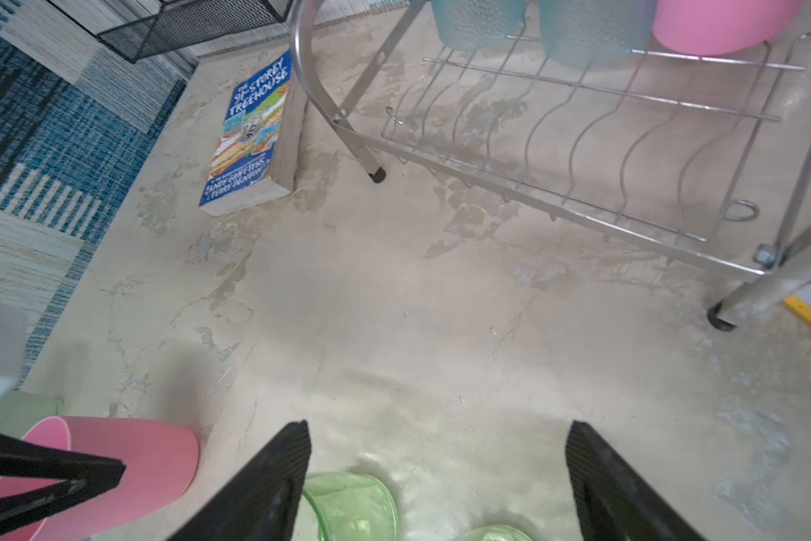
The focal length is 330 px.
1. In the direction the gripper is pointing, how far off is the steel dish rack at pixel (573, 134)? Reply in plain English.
Projected onto the approach axis, the distance from the fingertips to the steel dish rack at pixel (573, 134) comes to 24.6 centimeters.
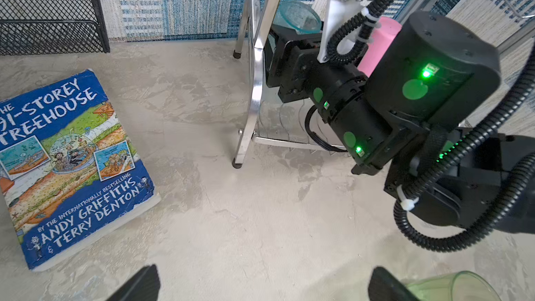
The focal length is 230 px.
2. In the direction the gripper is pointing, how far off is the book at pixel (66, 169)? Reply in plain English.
Projected onto the approach axis, the distance from the fingertips to the book at pixel (66, 169) comes to 17.0 centimeters.
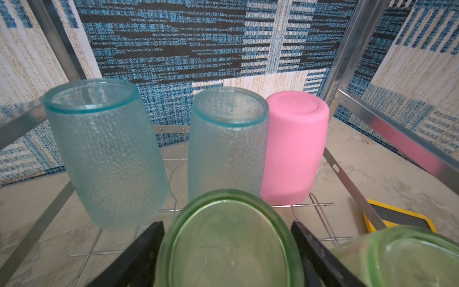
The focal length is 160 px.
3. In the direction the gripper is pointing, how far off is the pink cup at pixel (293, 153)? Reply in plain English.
Projected onto the approach axis, the distance from the fingertips to the pink cup at pixel (293, 153) comes to 6.6 centimeters.
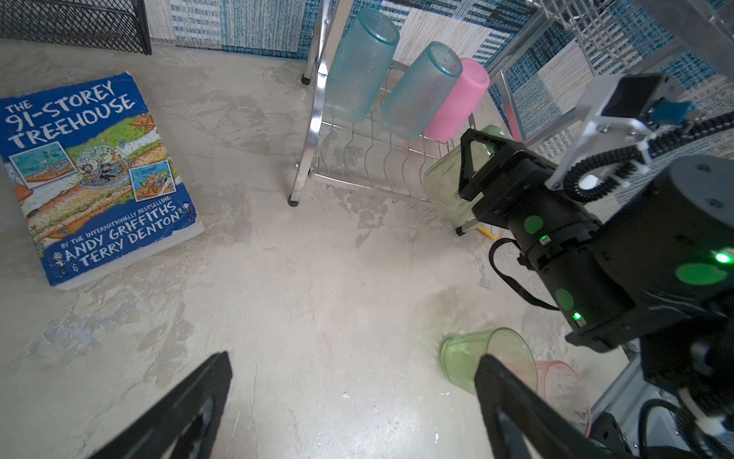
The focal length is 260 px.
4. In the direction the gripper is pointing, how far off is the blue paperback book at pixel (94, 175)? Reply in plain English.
Projected onto the approach axis, the distance from the fingertips to the blue paperback book at pixel (94, 175) comes to 20.0 centimeters.
